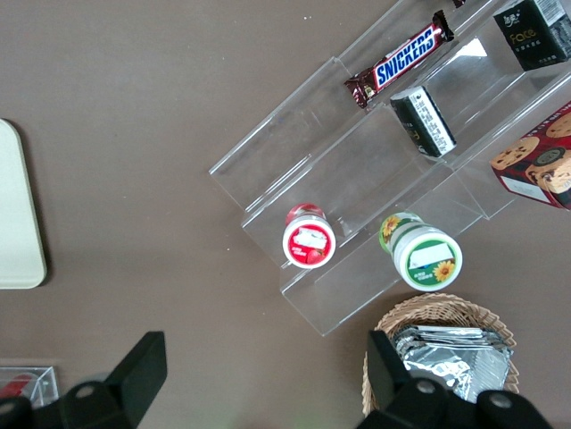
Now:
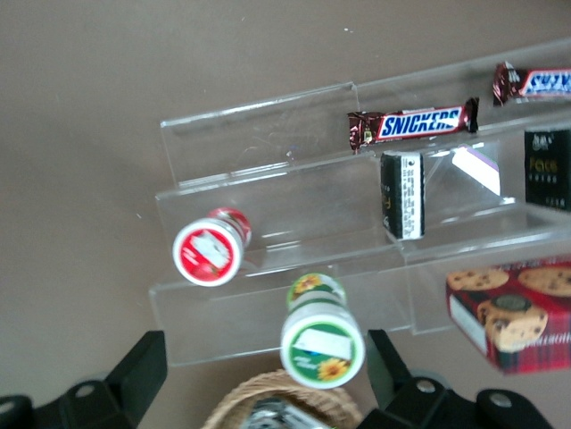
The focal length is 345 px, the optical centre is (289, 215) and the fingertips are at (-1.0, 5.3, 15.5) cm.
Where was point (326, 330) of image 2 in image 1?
[426, 246]
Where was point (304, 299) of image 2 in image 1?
[396, 236]
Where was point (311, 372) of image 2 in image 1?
[431, 279]
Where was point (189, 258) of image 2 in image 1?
[299, 253]
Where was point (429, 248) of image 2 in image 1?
[466, 150]
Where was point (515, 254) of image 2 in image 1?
[535, 116]
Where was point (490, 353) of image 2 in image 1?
[552, 199]
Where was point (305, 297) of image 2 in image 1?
[395, 234]
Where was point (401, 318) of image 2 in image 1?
[472, 213]
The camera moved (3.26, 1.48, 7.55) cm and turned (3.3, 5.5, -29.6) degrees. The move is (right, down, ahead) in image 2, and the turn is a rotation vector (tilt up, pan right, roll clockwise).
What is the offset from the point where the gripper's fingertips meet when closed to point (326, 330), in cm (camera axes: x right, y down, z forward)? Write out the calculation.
Same point in image 1: (426, 246)
Lens distortion: small
Corrected for the turn = (426, 246) rotated by (-3.3, -5.5, 29.6) degrees = (355, 319)
Parallax in x = 355 - 326 = 29 px
Pixels from centre = 355 - 289 = 66 px
Depth = (focal length × move right - pixels from centre × move ahead) / parallax = (345 × 3.26 - 66 × 7.55) / 29 = (1124.7 - 498.3) / 29 = 626.4 / 29 = 21.6 cm
Right of the camera = (x - centre x) × depth / focal length = (326 - 289) × 21.6 / 345 = 2.3 cm
Down from the camera = (y - centre y) × depth / focal length = (330 - 215) × 21.6 / 345 = 7.2 cm
Offset = (right, down, depth) - fingertips = (2.3, 7.2, 21.6) - (-1.0, 5.3, 15.5) = (3.3, 1.9, 6.1) cm
Between the fingers? no
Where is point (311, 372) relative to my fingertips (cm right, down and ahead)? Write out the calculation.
Same point in image 1: (431, 279)
Lens distortion: small
Corrected for the turn = (431, 279) rotated by (-3.3, -5.5, 29.6) degrees = (343, 350)
Parallax in x = 343 - 311 = 32 px
Pixels from centre = 343 - 289 = 54 px
Depth = (focal length × move right - pixels from centre × move ahead) / parallax = (345 × 3.26 - 54 × 7.55) / 32 = (1124.7 - 407.7) / 32 = 717 / 32 = 22.4 cm
Right of the camera = (x - centre x) × depth / focal length = (311 - 289) × 22.4 / 345 = 1.4 cm
Down from the camera = (y - centre y) × depth / focal length = (372 - 215) × 22.4 / 345 = 10.2 cm
Offset = (right, down, depth) - fingertips = (1.4, 10.2, 22.4) - (-1.0, 5.3, 15.5) = (2.4, 4.9, 6.9) cm
Between the fingers? no
